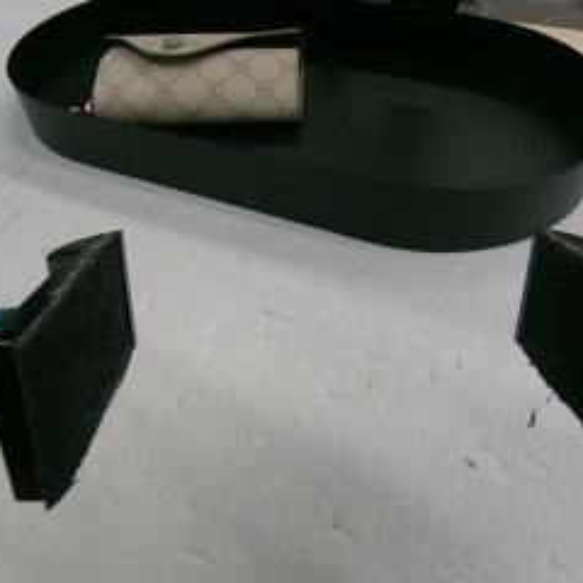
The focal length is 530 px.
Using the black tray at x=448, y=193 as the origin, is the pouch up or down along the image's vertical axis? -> Up.
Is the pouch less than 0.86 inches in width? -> No.
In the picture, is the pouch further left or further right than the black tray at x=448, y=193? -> Left.
